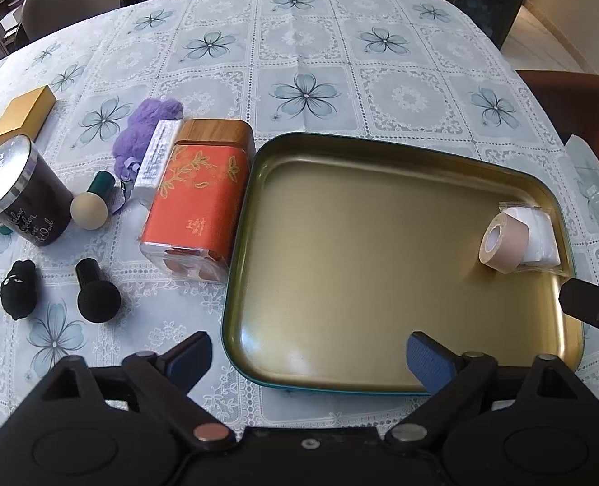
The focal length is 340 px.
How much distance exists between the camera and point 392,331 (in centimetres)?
25.1

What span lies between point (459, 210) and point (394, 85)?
0.609 feet

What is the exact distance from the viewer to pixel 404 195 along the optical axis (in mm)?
300

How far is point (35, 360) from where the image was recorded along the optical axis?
23.4 cm

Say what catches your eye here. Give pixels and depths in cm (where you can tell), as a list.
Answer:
- cream sponge puff (90, 213): 26.4 cm
- orange tin (196, 201): 22.8 cm
- gold tray (349, 301): 26.1 cm
- black plush toy (17, 289)
- black sponge puff (99, 296): 23.2 cm
- flowered tablecloth (304, 48): 40.3 cm

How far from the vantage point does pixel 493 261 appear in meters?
0.251

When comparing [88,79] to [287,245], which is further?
[88,79]

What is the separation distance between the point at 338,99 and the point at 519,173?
0.214 m

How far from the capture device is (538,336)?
24.5 centimetres

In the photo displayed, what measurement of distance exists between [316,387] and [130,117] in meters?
0.313

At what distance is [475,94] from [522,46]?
234.6cm

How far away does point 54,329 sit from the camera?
0.812 feet

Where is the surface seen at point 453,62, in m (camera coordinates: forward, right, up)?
(0.406, 0.222, 0.267)

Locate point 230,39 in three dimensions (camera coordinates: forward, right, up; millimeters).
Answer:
(415, -101, 292)

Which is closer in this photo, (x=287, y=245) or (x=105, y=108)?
(x=287, y=245)

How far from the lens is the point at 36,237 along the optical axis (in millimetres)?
264

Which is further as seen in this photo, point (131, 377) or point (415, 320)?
point (415, 320)

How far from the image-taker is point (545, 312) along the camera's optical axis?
0.832ft
